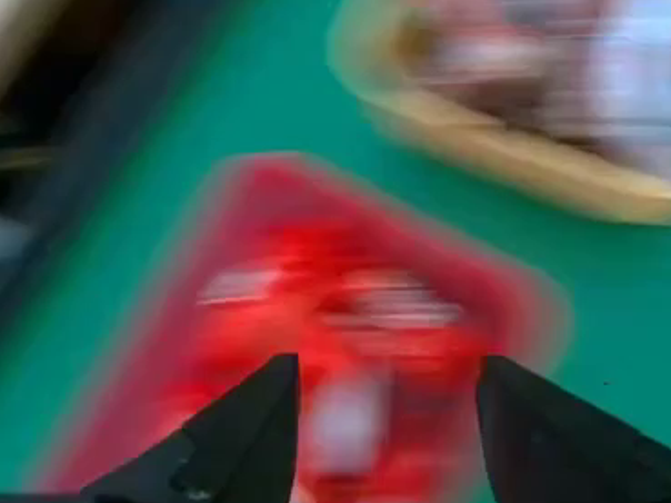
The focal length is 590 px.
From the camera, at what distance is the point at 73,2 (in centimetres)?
35.5

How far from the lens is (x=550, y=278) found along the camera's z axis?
257mm

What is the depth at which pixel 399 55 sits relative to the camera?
0.239 metres

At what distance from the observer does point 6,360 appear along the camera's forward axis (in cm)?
30.0

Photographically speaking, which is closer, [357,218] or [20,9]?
[357,218]

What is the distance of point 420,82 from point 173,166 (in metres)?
0.142

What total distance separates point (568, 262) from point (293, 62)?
169mm

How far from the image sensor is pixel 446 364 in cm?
23.5

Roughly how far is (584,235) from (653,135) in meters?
0.057

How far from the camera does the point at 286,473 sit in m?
0.089

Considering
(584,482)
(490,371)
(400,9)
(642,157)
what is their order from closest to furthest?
(584,482)
(490,371)
(642,157)
(400,9)

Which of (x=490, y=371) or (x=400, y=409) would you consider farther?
(x=400, y=409)

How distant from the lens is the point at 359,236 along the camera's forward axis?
24.3 cm

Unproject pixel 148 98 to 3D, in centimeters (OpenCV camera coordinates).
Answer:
(-9.9, -8.0, 31.2)

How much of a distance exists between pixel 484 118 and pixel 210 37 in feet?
0.562

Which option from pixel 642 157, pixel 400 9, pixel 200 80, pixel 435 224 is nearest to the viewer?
pixel 642 157

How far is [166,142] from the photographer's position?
314 millimetres

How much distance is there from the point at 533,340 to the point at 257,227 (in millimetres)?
125

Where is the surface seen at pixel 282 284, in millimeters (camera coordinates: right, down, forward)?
(-22, 13, 237)

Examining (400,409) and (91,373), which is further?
(91,373)

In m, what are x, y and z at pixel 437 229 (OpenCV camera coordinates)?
(0.046, -0.010, 0.273)

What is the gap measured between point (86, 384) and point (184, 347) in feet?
0.285

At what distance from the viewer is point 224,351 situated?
0.235m
